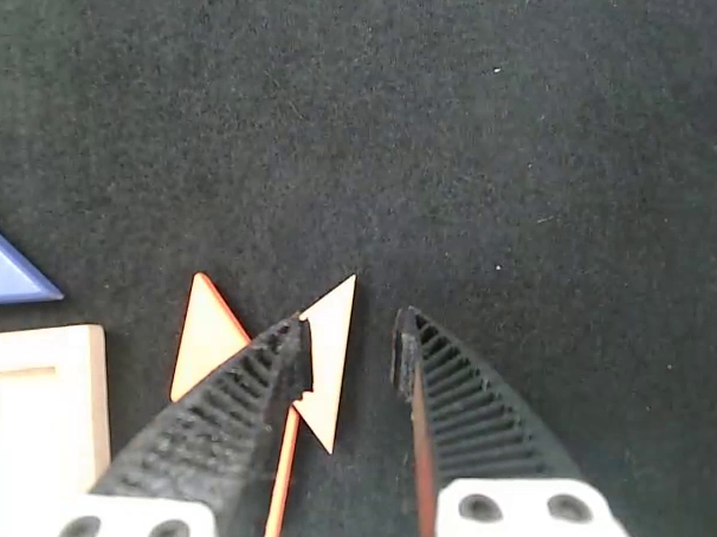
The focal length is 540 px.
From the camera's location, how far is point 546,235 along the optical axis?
0.508 feet

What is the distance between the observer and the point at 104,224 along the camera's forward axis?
159 mm

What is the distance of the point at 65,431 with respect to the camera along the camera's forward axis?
0.147 m

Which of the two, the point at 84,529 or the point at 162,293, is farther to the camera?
the point at 162,293

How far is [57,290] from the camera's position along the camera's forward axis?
153 mm

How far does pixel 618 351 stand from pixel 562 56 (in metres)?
0.088

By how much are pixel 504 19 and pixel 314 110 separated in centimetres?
6.5

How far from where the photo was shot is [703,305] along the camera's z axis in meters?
0.151

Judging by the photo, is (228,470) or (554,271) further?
(554,271)

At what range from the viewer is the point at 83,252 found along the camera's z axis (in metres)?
0.158

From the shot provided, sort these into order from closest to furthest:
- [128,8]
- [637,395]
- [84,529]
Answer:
1. [84,529]
2. [637,395]
3. [128,8]

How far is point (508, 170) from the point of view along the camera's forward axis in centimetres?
15.8

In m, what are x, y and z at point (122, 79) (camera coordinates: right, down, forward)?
(-0.073, -0.058, 0.165)

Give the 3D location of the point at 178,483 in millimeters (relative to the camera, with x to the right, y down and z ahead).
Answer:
(-27, 32, 81)

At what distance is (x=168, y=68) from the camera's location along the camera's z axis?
0.542 ft

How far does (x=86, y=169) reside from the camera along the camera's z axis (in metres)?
0.161

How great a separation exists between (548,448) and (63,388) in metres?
0.127

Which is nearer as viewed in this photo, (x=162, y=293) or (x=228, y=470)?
(x=228, y=470)

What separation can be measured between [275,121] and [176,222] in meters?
0.042

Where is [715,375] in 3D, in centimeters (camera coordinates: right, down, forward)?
(9.7, 2.9, 14.8)

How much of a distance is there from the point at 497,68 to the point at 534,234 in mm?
52

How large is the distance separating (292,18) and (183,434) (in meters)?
0.130

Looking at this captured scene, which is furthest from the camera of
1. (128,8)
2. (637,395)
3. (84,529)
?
(128,8)
